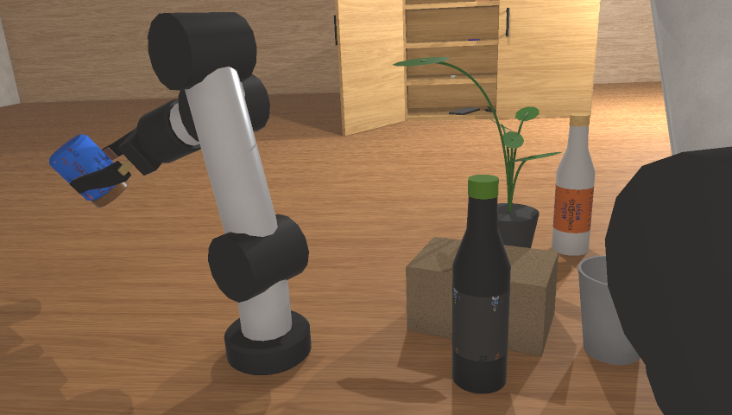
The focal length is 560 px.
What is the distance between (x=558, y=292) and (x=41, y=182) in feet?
4.704

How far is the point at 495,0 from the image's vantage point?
7.074 ft

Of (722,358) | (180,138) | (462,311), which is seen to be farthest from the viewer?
(180,138)

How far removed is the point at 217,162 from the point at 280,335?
8.56 inches

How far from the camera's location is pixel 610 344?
62.7 centimetres

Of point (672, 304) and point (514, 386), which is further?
point (514, 386)

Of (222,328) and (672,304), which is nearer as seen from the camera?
(672,304)

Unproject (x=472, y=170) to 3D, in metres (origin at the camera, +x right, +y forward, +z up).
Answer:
(0.286, 1.490, 0.098)

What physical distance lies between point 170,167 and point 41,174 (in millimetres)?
386

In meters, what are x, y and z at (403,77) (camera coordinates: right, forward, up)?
(0.151, 2.235, 0.522)

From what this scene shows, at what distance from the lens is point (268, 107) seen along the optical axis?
2.401ft

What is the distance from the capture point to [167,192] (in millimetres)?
1418

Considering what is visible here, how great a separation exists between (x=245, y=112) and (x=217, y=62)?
61 mm

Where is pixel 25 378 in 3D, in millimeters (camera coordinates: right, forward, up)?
(-405, 662, -203)

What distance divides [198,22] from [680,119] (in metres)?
0.476

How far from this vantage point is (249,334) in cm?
65.6

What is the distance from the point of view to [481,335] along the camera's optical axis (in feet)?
1.888

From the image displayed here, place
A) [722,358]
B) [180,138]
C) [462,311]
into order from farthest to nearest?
[180,138], [462,311], [722,358]

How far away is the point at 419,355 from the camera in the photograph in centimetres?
67.1

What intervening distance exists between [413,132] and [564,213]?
1.176 metres

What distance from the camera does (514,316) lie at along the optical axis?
657 millimetres

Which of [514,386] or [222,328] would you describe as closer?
[514,386]

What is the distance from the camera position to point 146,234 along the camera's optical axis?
3.683 feet
